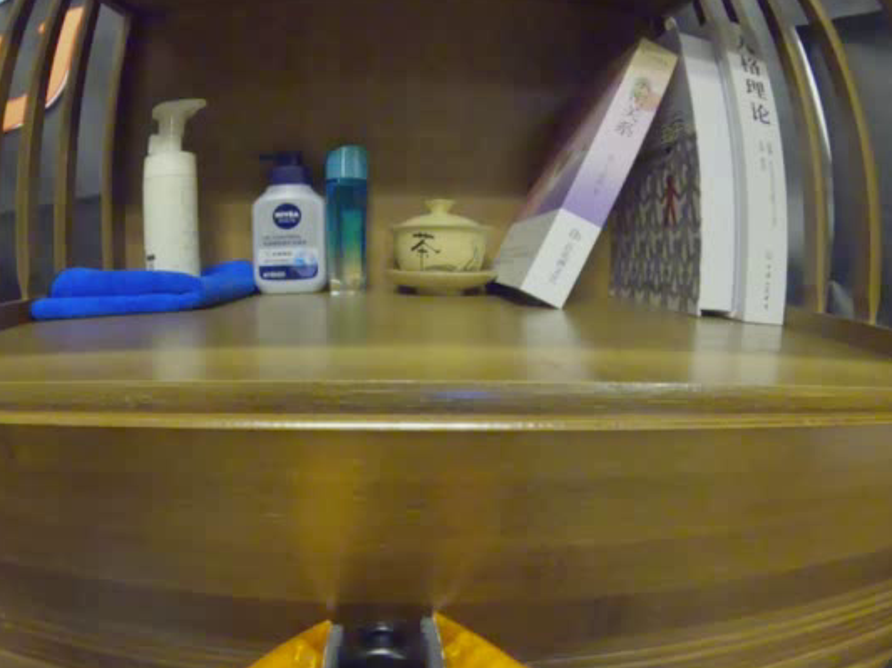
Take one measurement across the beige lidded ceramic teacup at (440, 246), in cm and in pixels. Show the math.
True size ≈ 7.3 cm
Edge pixels: (392, 246), (491, 246)
Size in the image = 491 − 392 = 99 px
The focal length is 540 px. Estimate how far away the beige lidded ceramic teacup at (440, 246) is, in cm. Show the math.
Distance from the camera = focal length × true size / size in the image = 540 × 7.3 / 99 = 39.8 cm
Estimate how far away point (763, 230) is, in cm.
26.2
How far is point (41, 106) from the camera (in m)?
0.270
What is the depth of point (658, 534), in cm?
12.6
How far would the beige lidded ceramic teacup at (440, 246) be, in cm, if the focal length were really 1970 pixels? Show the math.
Distance from the camera = focal length × true size / size in the image = 1970 × 7.3 / 99 = 145.3 cm
